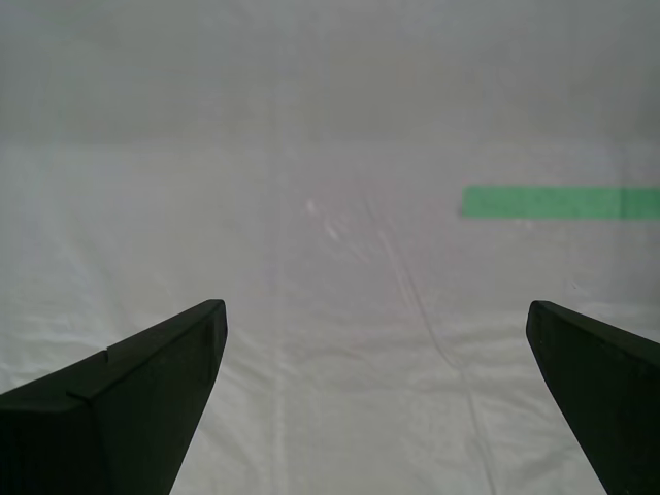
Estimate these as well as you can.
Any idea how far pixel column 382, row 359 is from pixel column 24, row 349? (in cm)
22.3 cm
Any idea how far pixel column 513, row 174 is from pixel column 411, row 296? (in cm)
9.3 cm
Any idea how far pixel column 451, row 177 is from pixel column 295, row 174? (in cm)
9.2 cm
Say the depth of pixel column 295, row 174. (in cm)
24.1 cm
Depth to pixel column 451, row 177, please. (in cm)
23.9 cm
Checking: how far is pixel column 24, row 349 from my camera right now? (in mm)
251 mm
